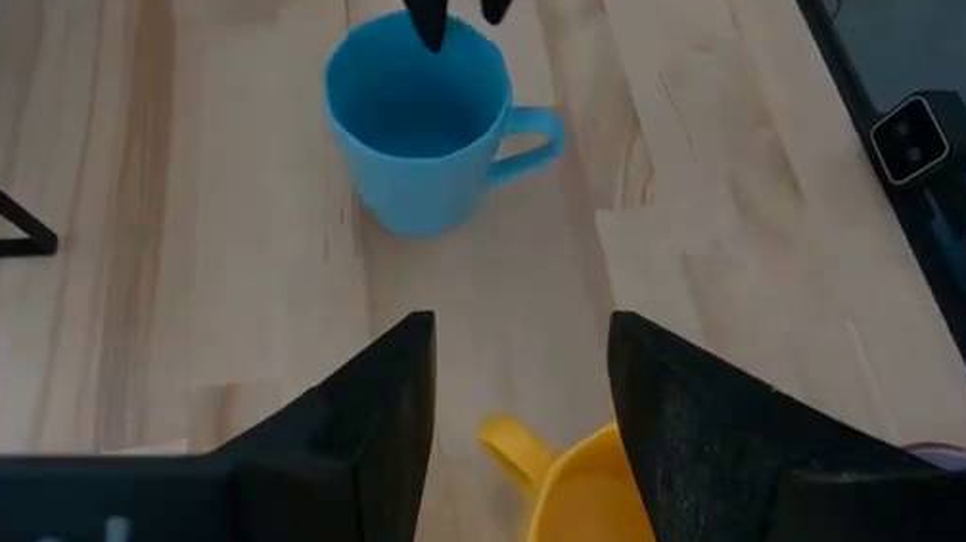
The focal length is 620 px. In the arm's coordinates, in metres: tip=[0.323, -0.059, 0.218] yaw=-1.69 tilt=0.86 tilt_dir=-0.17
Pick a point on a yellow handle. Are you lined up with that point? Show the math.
Yellow handle: pixel (516, 449)
Where the gripper would land if it went straight down: (474, 500)
Offset right in the picture ≈ 0.012 m
Offset up in the picture ≈ 0.009 m
Picture right, in the arm's axes = (cos(yaw), sin(yaw)) = (cos(-1.69), sin(-1.69)) = (-0.119, -0.993)
Picture up, in the arm's axes = (-sin(yaw), cos(yaw)) = (0.993, -0.119)
Move = offset right × picture right + offset up × picture up = 0.012 × (-0.119, -0.993) + 0.009 × (0.993, -0.119) = (0.008, -0.013) m
New position = tip + move = (0.323, -0.059) + (0.008, -0.013) = (0.331, -0.072) m
Distance to move = √(0.008² + (-0.013)²) = 0.015 m
Lined up (within 0.02 m)? 0.015 < 0.02, so yes
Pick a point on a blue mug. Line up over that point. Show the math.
Blue mug: pixel (422, 113)
Where the gripper would land if it went straight down: (474, 500)
Offset right in the picture ≈ -0.032 m
Offset up in the picture ≈ 0.203 m
Picture right, in the arm's axes = (cos(yaw), sin(yaw)) = (cos(-1.69), sin(-1.69)) = (-0.119, -0.993)
Picture up, in the arm's axes = (-sin(yaw), cos(yaw)) = (0.993, -0.119)
Move = offset right × picture right + offset up × picture up = -0.032 × (-0.119, -0.993) + 0.203 × (0.993, -0.119) = (0.205, 0.008) m
New position = tip + move = (0.323, -0.059) + (0.205, 0.008) = (0.528, -0.051) m
Distance to move = √(0.205² + 0.008²) = 0.205 m
Lined up to begin with (within 0.02 m)? 0.205 ≥ 0.02, so no
